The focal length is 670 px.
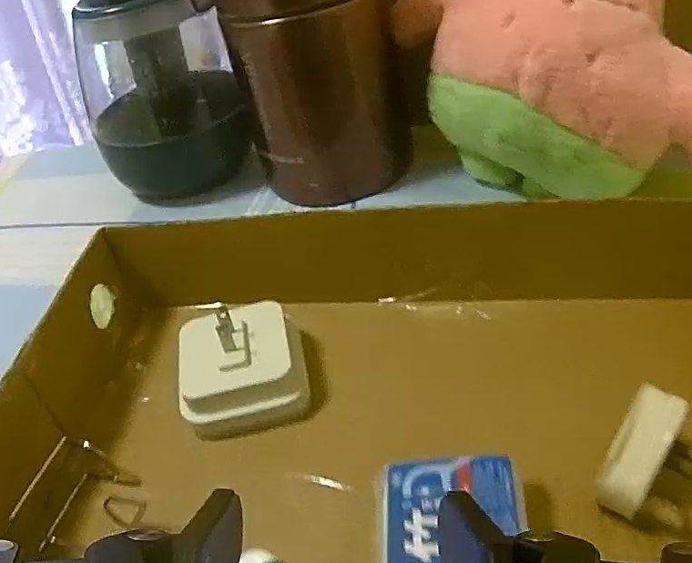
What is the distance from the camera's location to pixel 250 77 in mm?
429

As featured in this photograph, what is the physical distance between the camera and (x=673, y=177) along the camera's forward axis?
0.416m

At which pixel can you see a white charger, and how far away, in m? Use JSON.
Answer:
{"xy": [242, 364], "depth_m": 0.314}

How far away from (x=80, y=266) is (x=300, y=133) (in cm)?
17.0

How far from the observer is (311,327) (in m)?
0.368

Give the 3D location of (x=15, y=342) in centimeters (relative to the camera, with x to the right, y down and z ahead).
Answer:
(-21.5, 3.6, 40.6)

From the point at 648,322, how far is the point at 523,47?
162 mm

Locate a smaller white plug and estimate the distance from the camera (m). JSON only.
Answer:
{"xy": [643, 451], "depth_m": 0.228}

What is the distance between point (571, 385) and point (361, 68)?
23.4 centimetres

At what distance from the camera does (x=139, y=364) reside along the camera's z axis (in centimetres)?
36.9

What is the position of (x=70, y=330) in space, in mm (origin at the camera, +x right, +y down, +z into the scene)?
(-143, 23, 334)

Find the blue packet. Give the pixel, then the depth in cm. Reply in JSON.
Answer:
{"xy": [414, 520], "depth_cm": 23.4}

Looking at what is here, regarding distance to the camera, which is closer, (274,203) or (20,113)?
(274,203)

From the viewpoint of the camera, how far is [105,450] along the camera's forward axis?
0.325 meters

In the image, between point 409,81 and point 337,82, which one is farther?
point 409,81

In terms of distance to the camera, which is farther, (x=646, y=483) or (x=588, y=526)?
(x=588, y=526)

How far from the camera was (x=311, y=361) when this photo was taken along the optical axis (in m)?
0.348

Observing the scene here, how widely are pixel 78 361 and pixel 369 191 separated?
0.225 metres

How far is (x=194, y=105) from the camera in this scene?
477 millimetres

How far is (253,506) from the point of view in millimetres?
287
